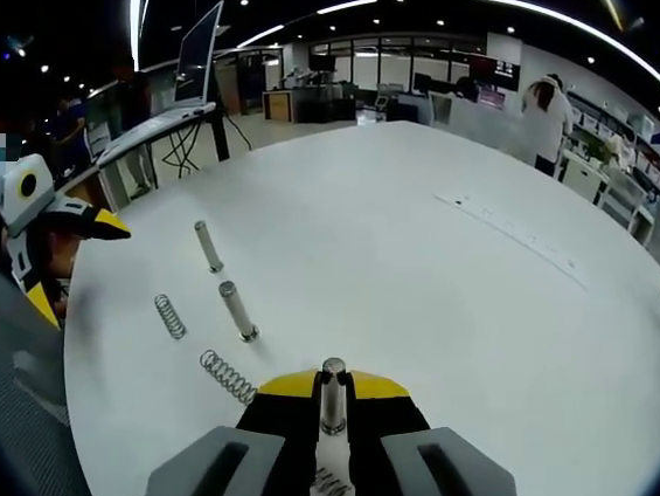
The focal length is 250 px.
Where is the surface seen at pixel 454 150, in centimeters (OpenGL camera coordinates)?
(36.7, 29.4, -62.6)

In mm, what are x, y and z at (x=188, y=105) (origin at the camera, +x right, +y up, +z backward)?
(-334, 347, -451)

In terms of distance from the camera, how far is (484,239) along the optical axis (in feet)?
0.948

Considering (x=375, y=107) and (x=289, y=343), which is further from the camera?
(x=375, y=107)

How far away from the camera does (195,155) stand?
301.4 cm

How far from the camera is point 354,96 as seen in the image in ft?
15.429

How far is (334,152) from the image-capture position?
21.56 inches

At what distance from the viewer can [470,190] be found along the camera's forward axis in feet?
1.344

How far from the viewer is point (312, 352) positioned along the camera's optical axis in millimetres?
176

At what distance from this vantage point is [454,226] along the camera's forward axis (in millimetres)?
310

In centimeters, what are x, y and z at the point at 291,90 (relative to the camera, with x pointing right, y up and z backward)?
(-71.5, 298.8, -397.1)

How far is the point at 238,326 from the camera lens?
0.575ft

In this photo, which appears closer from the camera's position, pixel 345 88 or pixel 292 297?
pixel 292 297

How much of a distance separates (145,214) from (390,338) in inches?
17.97

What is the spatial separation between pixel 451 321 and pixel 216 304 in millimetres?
216

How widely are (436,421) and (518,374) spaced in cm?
8.9

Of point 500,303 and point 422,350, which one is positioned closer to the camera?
point 422,350

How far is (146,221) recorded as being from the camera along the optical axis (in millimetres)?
346

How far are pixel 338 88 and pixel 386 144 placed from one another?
4.750 m

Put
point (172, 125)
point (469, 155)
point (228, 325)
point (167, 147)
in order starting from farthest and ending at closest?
point (167, 147)
point (469, 155)
point (172, 125)
point (228, 325)

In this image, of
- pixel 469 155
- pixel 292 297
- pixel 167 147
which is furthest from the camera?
pixel 167 147

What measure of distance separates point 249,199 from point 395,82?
5.772 metres

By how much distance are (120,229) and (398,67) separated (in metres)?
6.062
